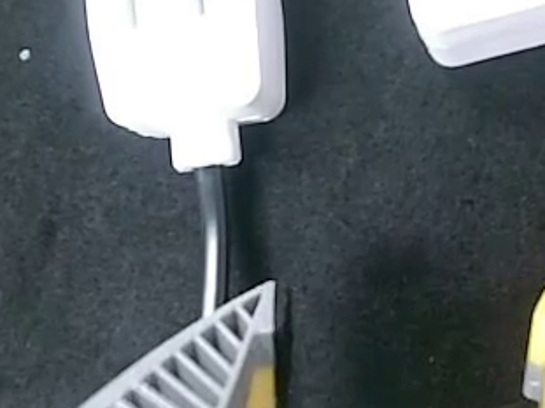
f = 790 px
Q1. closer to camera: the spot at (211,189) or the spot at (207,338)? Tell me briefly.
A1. The spot at (207,338) is nearer.

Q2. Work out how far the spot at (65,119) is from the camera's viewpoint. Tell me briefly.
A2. That's 154 millimeters.

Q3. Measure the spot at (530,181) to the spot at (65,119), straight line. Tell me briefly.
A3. About 86 millimeters.

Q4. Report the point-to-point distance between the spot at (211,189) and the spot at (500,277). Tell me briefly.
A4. 51 millimeters or so.

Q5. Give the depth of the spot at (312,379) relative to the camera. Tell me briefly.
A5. 138 millimeters from the camera.

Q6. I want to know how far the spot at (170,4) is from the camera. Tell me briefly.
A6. Its depth is about 128 millimeters.

